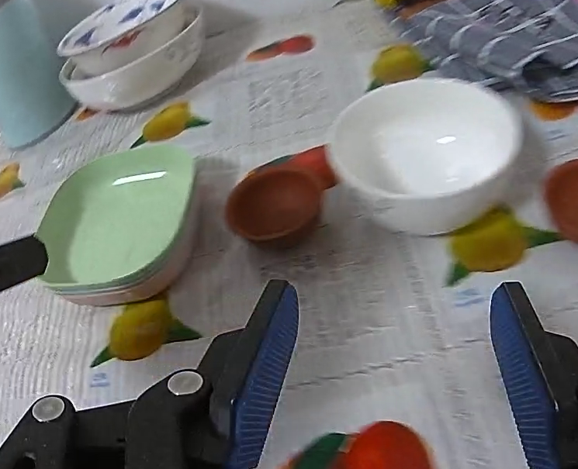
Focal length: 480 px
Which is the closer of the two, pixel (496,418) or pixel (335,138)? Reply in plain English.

pixel (496,418)

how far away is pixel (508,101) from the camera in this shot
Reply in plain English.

Estimated at 36.5 centimeters.

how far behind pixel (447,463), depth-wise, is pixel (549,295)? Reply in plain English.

Pixel (549,295) sits 3.8 centimeters further back.

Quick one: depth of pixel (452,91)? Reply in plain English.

31.5 centimeters, roughly.

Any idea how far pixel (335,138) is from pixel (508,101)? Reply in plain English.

Best guess: 17.3 centimeters.

